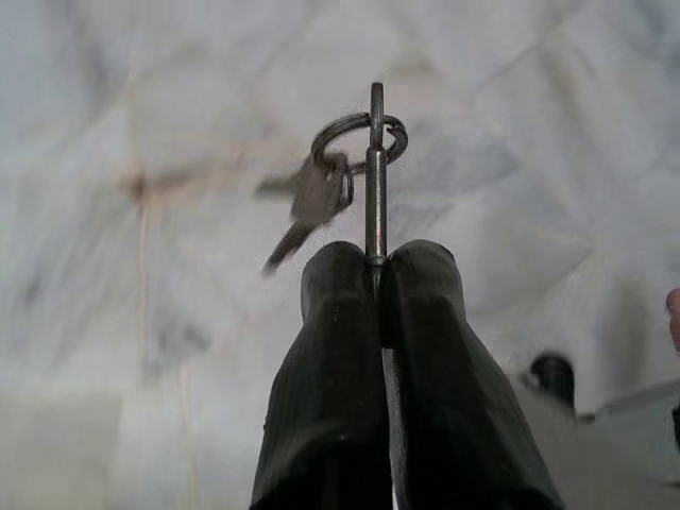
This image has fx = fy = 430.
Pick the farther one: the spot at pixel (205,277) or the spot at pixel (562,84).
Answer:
The spot at pixel (562,84).
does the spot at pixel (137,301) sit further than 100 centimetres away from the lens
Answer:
No.
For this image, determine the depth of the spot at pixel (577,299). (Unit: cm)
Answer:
71.0 centimetres.
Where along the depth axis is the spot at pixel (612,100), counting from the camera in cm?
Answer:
79.2 centimetres.
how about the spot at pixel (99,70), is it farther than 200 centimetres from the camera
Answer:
No.
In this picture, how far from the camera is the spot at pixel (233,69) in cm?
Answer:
72.4 centimetres.
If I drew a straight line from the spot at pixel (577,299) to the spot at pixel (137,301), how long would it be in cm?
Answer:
69.9 centimetres.
